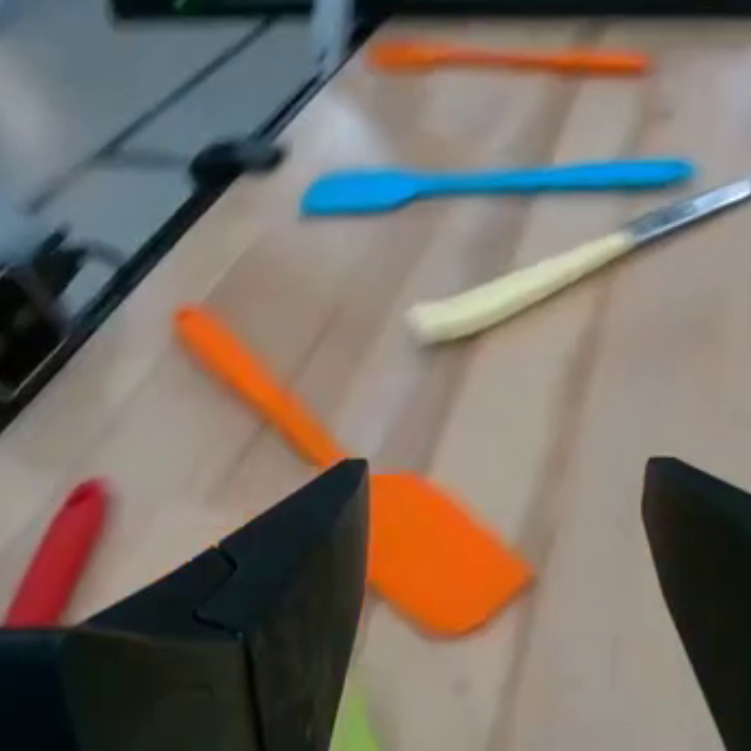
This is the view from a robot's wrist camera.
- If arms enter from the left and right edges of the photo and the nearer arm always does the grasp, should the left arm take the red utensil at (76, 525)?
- yes
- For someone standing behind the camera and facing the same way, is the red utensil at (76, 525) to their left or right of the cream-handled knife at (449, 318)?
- left
